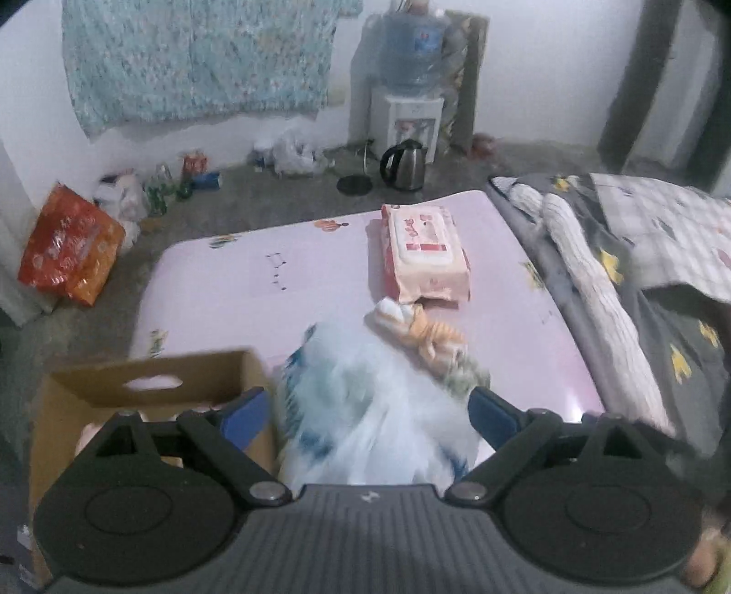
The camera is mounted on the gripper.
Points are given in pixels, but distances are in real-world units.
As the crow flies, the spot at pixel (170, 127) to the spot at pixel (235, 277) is 1.32 meters.
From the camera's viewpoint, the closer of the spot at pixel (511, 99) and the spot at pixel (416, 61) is the spot at pixel (416, 61).
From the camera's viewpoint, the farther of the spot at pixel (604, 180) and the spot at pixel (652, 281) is the spot at pixel (604, 180).
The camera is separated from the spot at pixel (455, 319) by 0.46 meters.
